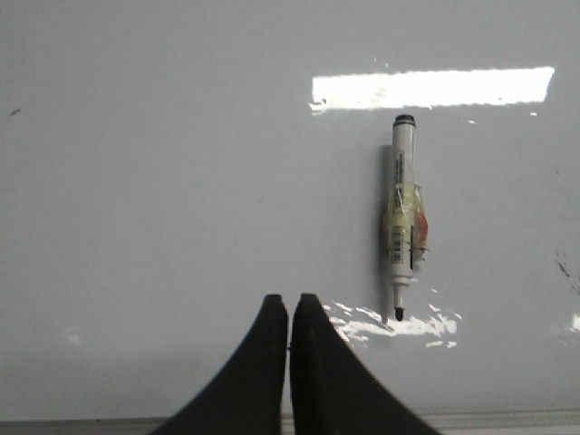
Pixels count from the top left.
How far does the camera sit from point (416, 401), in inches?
11.0 in
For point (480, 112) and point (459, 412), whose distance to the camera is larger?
Point (480, 112)
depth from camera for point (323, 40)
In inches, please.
13.5 in
